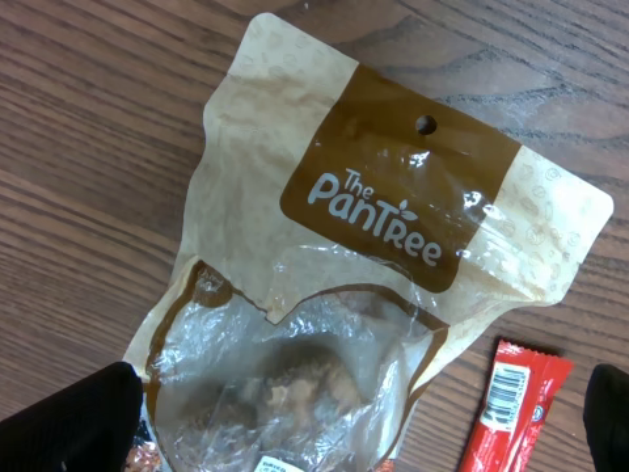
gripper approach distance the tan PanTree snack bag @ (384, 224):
7.0 centimetres
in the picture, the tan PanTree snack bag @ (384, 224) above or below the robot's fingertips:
Above
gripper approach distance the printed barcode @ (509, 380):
7.1 centimetres
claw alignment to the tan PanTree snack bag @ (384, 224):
Right by 1.1 centimetres, then up by 0.8 centimetres
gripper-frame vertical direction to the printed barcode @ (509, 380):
Down
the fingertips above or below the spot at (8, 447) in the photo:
Above
